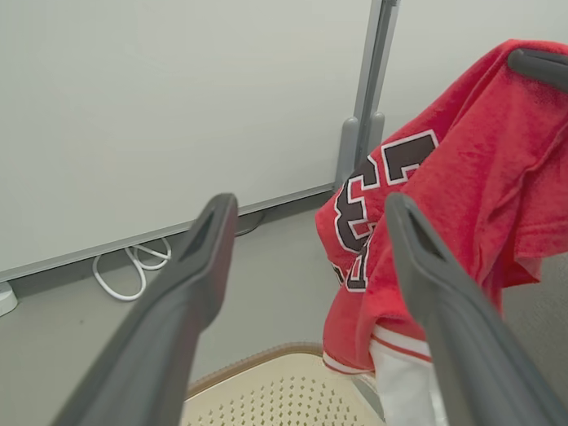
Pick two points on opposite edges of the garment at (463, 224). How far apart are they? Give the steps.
Actual size: about 12.4 cm
Edges: (365, 161), (538, 273)
Apparent size = sqrt((538 - 365)^2 + (273 - 161)^2) = 206 px
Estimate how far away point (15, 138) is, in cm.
52.9
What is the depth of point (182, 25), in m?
0.580
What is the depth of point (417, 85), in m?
0.926
